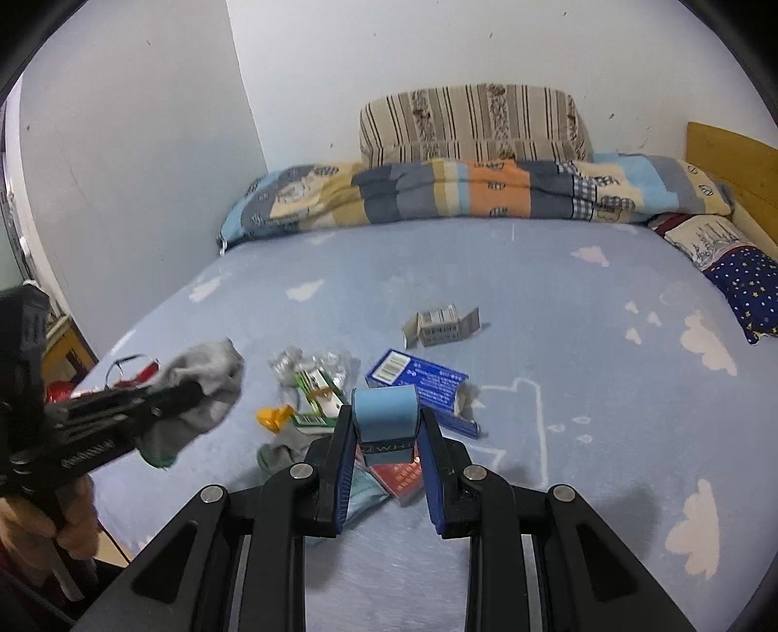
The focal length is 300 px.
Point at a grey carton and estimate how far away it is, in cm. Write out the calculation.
Pixel: (440, 325)
Opposite edges: (402, 332), (479, 317)
Span in the image = sqrt((479 - 402)^2 + (332 - 317)^2) = 78 px
Actual span: about 9.5 cm
Depth = focal length * actual span / span in the image = 300 * 9.5 / 78 = 36.5 cm
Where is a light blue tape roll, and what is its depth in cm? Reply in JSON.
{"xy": [386, 417], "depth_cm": 11.9}
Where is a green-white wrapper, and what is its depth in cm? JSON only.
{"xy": [318, 394], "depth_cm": 31.3}
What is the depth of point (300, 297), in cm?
54.5
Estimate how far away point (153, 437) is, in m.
0.14
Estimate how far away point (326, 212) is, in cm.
85.5
